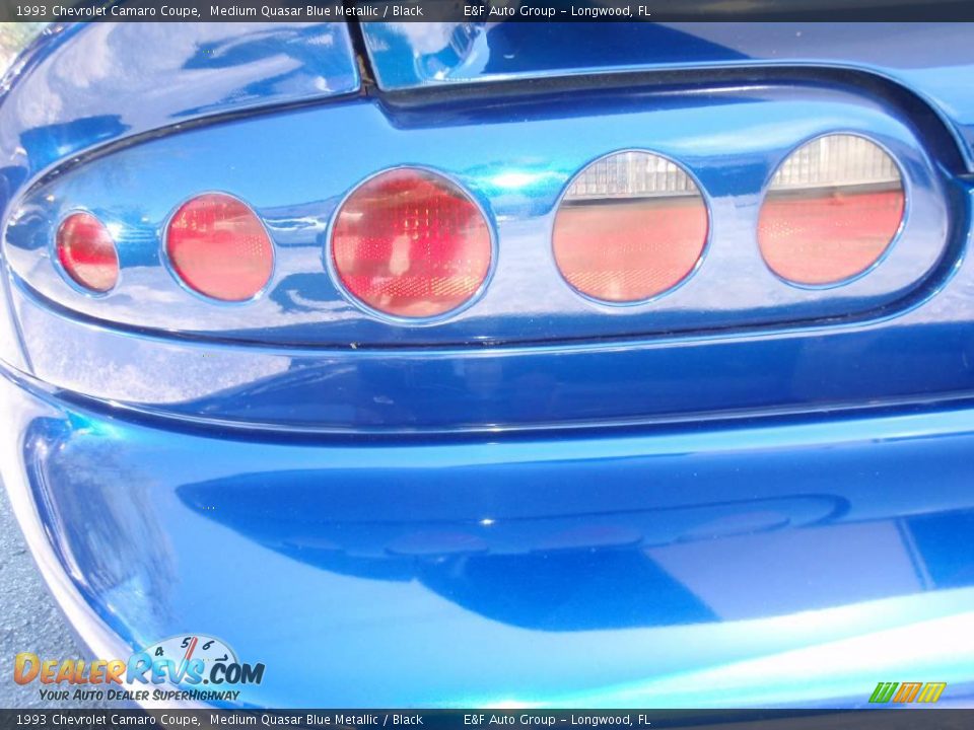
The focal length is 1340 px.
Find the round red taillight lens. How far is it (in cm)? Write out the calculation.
Location: (410, 243)
Edge pixels: (333, 227), (489, 262)
Size in pixels = √((489 − 333)² + (262 − 227)²) = 160 px
True size ≈ 9.5 cm
Distance = focal length × true size / size in pixels = 1340 × 9.5 / 160 = 79.6 cm
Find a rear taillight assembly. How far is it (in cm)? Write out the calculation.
Location: (590, 231)
Edge pixels: (61, 262), (901, 213)
Size in pixels = √((901 − 61)² + (262 − 213)²) = 841 px
True size ≈ 50.0 cm
Distance = focal length × true size / size in pixels = 1340 × 50.0 / 841 = 79.7 cm
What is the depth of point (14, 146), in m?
0.81
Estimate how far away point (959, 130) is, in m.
0.78
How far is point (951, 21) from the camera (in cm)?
77.7
